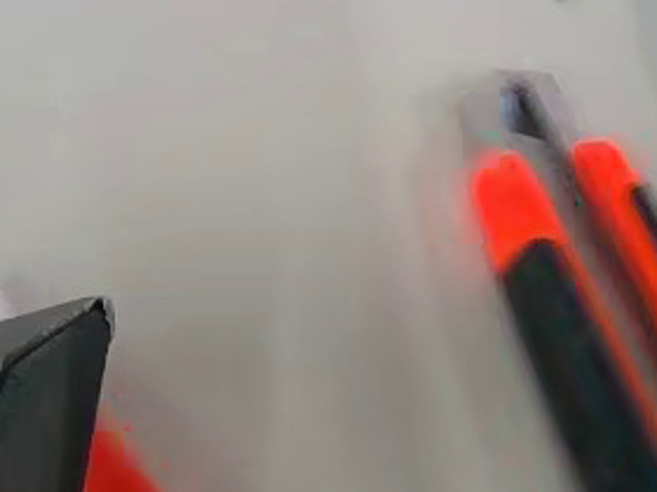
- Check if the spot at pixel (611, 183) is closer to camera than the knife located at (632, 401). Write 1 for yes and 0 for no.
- 0
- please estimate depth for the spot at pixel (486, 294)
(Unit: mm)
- 143 mm
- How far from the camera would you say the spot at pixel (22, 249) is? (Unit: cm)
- 13.0 cm
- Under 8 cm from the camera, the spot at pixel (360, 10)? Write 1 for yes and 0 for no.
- 0
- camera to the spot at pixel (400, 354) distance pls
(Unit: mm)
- 135 mm
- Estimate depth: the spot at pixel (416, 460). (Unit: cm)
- 12.7 cm
